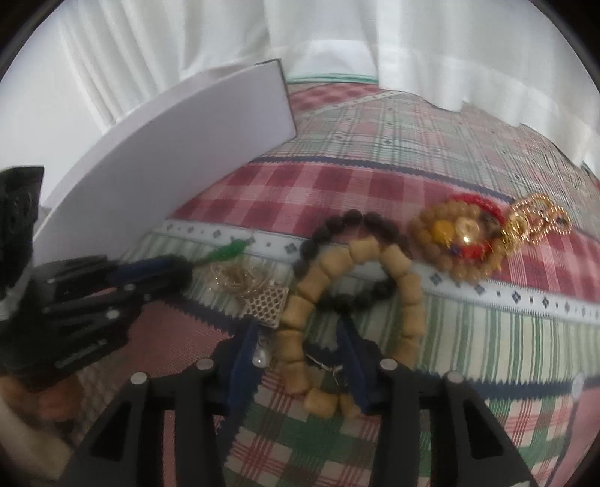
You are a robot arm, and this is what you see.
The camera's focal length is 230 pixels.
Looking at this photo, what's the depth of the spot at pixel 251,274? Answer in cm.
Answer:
15.1
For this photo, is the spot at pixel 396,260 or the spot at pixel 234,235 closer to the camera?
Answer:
spot at pixel 396,260
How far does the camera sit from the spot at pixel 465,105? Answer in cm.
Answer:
24.0
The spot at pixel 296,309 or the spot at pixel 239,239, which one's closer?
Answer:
spot at pixel 296,309
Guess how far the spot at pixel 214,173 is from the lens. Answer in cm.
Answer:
21.5
